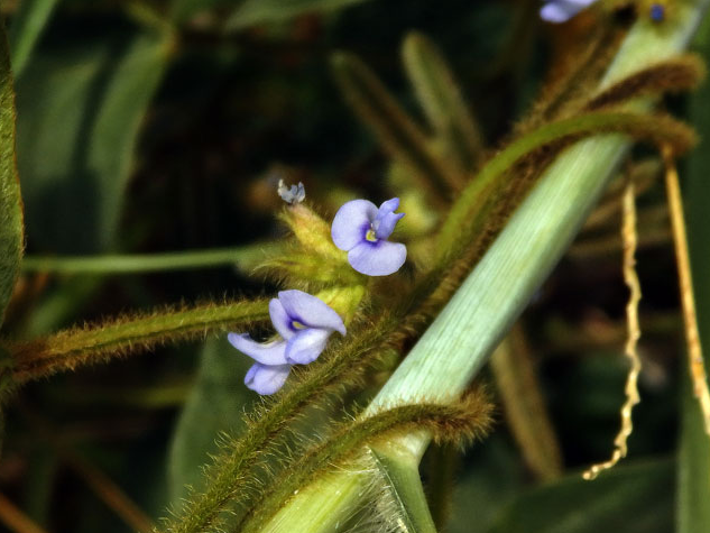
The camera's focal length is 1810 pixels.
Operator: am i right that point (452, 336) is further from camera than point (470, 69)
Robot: No
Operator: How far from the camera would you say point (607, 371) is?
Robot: Approximately 12.0 inches
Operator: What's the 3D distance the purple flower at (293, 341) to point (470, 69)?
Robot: Approximately 5.9 inches
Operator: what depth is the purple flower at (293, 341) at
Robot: Approximately 6.8 inches
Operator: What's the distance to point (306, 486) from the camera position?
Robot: Approximately 6.9 inches
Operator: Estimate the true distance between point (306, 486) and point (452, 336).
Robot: Approximately 0.9 inches
